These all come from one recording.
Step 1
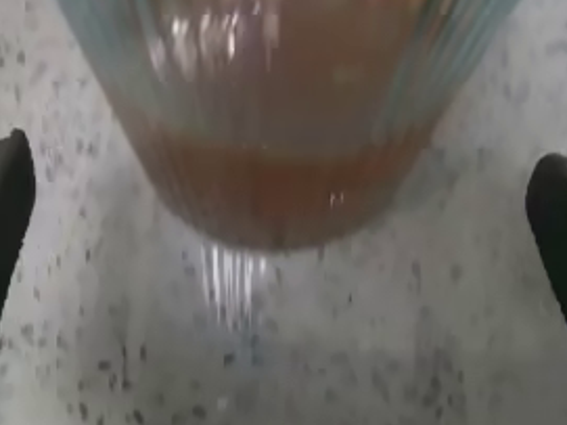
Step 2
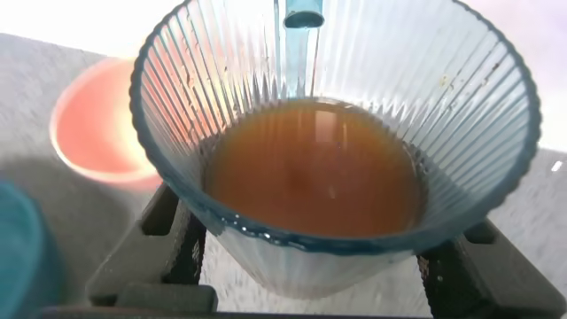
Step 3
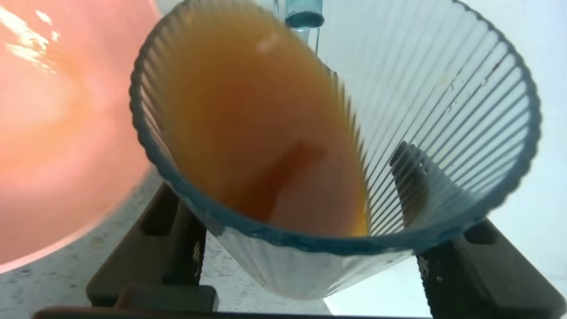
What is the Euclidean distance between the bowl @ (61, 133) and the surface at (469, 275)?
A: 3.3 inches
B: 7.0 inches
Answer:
B
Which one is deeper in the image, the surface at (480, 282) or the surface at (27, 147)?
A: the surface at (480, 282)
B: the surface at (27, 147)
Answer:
B
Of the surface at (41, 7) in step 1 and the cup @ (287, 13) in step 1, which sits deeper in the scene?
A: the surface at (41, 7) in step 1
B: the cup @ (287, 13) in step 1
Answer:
A
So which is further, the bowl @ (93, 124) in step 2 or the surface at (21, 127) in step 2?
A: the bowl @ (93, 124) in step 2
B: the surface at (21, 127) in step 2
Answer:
B
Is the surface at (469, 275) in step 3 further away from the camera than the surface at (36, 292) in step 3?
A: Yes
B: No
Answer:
B
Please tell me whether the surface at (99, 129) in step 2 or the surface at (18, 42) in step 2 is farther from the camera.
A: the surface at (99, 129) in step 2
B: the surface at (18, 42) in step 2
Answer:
B
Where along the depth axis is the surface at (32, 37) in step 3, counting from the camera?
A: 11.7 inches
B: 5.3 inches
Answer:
B
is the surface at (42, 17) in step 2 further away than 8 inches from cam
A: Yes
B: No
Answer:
A
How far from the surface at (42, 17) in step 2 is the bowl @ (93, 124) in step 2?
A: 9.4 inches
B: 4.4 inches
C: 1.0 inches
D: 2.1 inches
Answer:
A
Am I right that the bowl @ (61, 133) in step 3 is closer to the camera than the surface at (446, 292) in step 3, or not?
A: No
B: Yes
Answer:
A
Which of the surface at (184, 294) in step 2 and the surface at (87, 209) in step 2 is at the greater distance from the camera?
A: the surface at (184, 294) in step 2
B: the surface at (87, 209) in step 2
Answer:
B
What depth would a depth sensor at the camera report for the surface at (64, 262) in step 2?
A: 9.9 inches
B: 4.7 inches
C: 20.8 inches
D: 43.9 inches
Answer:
A
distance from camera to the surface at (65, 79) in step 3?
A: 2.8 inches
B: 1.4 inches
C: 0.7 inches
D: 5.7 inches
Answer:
D
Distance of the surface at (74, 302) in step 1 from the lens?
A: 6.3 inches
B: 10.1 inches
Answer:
A
